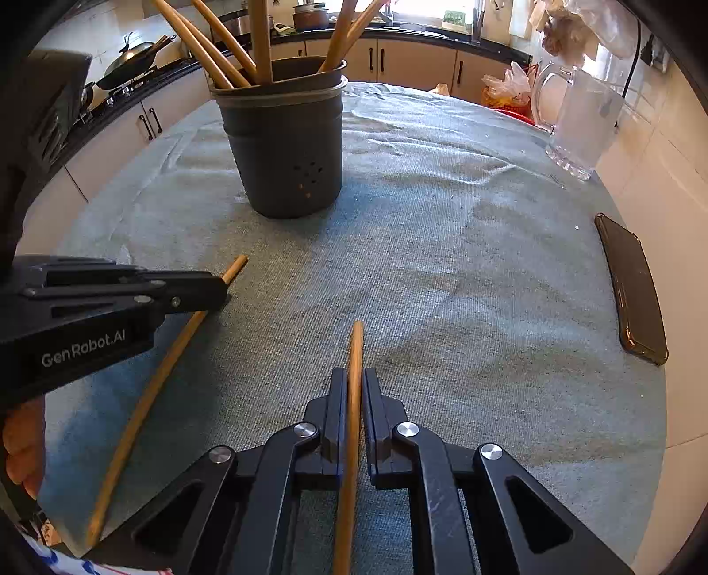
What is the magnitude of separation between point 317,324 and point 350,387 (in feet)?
0.137

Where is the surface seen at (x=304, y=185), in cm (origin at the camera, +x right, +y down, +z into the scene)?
(-2.9, -7.6, 15.9)

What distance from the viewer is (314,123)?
125 mm

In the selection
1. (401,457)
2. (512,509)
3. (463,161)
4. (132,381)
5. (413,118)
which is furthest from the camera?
(413,118)

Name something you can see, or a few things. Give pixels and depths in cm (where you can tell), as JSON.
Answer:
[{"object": "grey-green cloth", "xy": [443, 266], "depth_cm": 16.0}, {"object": "dark phone", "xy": [633, 283]}, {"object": "clear glass jug", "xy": [580, 128]}]

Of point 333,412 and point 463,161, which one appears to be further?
point 463,161

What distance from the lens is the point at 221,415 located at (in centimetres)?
11.8

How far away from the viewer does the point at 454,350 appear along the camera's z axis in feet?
0.438

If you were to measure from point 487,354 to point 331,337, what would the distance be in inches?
3.32

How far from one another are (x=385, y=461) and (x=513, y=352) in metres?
0.104

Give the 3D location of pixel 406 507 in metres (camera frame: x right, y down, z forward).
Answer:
(0.026, 0.092, 0.096)

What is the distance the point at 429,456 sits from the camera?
6.6cm

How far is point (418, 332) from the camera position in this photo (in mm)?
139

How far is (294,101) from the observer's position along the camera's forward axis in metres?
0.106

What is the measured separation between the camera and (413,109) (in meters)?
0.288

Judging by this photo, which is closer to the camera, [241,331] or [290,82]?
[290,82]

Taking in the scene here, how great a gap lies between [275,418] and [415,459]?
7.4cm

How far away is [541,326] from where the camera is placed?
13.8cm
